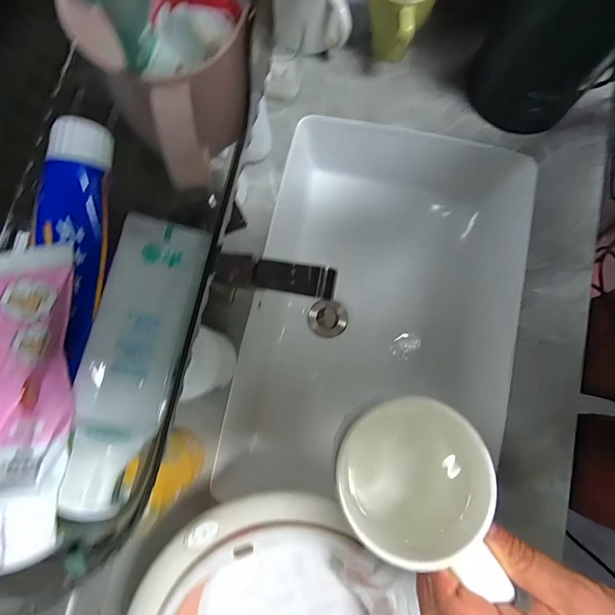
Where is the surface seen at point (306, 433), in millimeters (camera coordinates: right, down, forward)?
(-1, 184, 529)

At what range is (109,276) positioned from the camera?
0.174m

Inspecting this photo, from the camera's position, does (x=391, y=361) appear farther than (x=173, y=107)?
Yes

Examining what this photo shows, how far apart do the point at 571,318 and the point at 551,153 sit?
22.0cm

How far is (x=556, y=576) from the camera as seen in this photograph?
0.190 meters

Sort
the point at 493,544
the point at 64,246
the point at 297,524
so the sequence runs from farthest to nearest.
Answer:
the point at 297,524, the point at 493,544, the point at 64,246

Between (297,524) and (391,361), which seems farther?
(391,361)

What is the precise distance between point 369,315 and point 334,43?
0.380 metres

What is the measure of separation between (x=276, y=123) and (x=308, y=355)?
327mm

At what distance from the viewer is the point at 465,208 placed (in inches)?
20.75

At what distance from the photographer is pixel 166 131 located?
0.147m

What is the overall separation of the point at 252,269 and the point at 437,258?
1.064 ft

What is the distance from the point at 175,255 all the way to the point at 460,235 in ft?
1.535

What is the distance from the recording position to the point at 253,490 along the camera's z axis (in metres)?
0.478

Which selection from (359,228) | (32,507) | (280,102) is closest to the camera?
(32,507)

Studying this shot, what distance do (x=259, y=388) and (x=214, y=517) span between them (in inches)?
8.48

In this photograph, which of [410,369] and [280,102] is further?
[410,369]

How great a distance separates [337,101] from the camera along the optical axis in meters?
0.500

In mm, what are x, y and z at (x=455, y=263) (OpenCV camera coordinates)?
(226, -68, 555)

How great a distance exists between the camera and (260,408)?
525 millimetres

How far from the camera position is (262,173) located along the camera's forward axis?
1.614ft

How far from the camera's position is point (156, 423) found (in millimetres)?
166

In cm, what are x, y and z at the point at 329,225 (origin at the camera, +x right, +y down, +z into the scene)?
(3.3, -12.4, 55.0)
